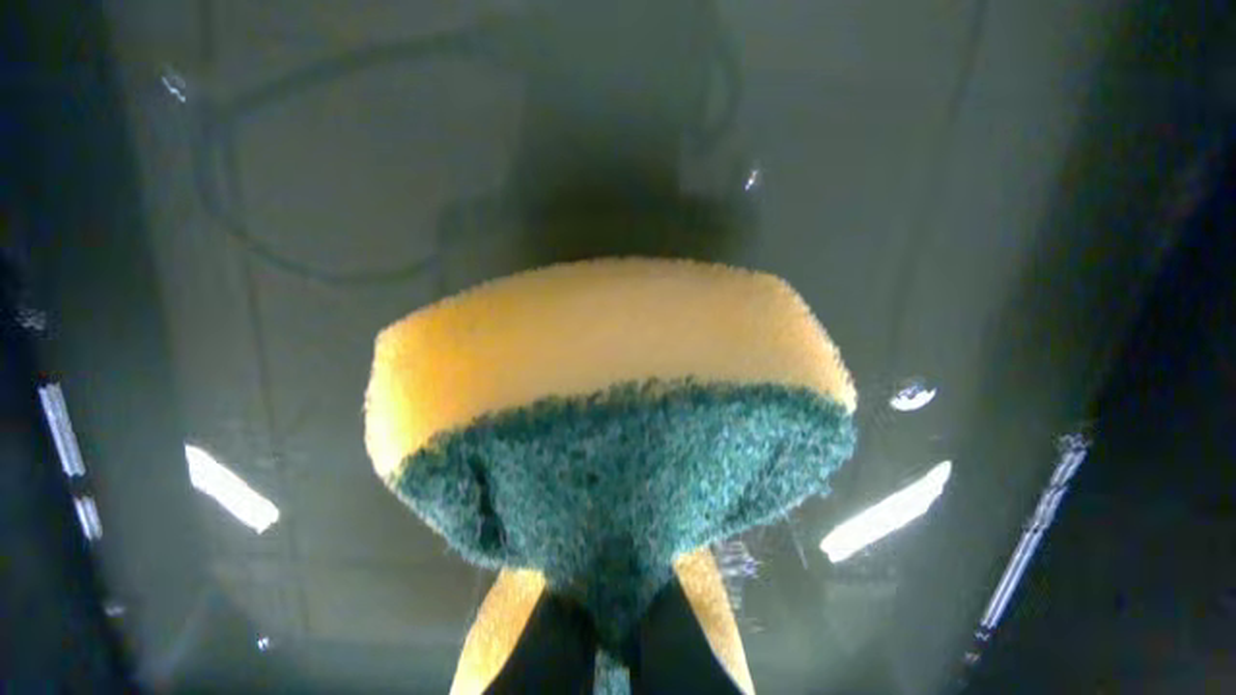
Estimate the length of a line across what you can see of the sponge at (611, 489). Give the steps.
Physical span ≈ 4.3 cm
Edge pixels: (611, 261), (611, 651)
Span in the image = 651 - 261 = 390 px
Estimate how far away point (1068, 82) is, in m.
0.085
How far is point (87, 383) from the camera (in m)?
0.101
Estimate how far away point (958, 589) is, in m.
0.125
